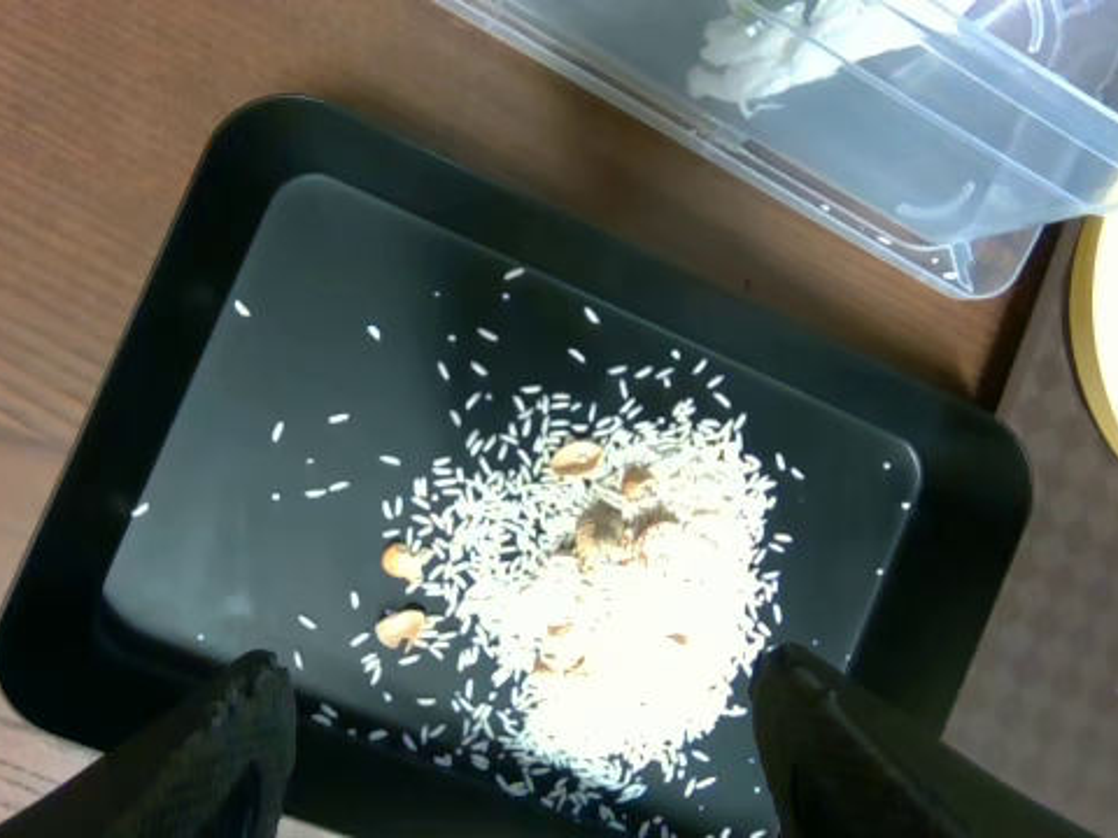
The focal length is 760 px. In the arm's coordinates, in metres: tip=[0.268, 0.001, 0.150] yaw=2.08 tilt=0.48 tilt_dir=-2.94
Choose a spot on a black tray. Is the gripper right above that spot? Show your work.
Black tray: at (154, 592)
Spot straight below the gripper: (438, 522)
Offset right in the picture ≈ -0.089 m
Offset up in the picture ≈ -0.022 m
Picture right, in the arm's axes = (cos(yaw), sin(yaw)) = (cos(2.08), sin(2.08)) = (-0.487, 0.873)
Picture up, in the arm's axes = (-sin(yaw), cos(yaw)) = (-0.873, -0.487)
Move = offset right * picture right + offset up * picture up = -0.089 * (-0.487, 0.873) + (-0.022) * (-0.873, -0.487) = (0.063, -0.067) m
Goal = tip + move = (0.268, 0.001) + (0.063, -0.067) = (0.331, -0.066) m
Distance to move = sqrt(0.063^2 + (-0.067)^2) = 0.092 m
Lined up (within 0.02 m)? 0.092 >= 0.02, so no
